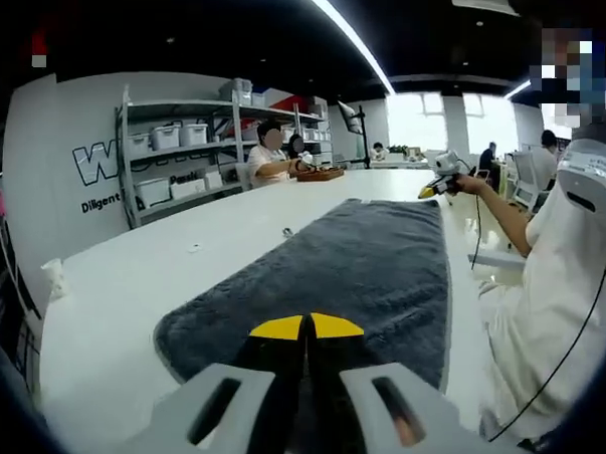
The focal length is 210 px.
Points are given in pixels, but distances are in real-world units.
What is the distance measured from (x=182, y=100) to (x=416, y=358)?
266.8cm

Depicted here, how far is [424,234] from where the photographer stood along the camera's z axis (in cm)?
40.0

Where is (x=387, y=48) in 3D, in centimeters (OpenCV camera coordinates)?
(163.2, -340.9, 273.8)

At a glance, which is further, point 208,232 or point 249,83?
point 249,83

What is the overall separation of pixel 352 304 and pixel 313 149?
5083mm

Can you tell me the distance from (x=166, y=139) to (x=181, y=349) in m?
2.25

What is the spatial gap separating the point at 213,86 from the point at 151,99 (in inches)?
45.56

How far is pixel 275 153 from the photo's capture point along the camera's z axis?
1877 mm

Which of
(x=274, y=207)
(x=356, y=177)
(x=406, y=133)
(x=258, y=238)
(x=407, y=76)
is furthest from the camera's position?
(x=406, y=133)

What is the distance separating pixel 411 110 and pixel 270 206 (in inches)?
242.94

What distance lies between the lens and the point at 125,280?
335mm

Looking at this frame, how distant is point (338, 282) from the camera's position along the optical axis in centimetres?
29.1

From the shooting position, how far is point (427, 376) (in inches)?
4.95

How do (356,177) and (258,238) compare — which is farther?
(356,177)

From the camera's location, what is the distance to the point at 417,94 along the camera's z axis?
4.62 m

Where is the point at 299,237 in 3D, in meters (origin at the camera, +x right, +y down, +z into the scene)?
(-0.007, 0.024, 0.476)

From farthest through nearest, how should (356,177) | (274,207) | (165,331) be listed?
1. (356,177)
2. (274,207)
3. (165,331)

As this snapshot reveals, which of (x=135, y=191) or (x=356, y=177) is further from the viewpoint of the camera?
(x=135, y=191)

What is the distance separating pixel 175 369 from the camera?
0.15 meters

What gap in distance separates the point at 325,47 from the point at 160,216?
3.75 m

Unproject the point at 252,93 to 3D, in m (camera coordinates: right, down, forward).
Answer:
(-0.781, -2.054, 2.751)

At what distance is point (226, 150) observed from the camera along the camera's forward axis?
10.137 ft

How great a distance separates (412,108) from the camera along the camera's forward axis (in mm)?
4876
